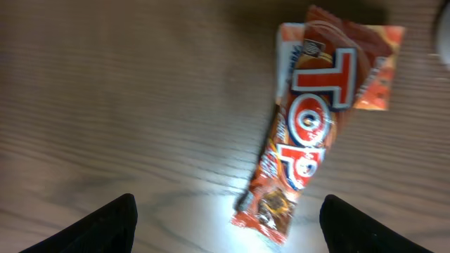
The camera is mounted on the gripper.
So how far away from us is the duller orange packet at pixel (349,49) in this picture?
About 5.0 inches
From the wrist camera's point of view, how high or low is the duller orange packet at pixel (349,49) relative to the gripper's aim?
Up 2.2 inches
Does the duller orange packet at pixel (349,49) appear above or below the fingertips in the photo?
Above
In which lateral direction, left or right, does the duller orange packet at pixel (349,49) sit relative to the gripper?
Right
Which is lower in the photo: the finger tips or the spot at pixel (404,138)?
The finger tips
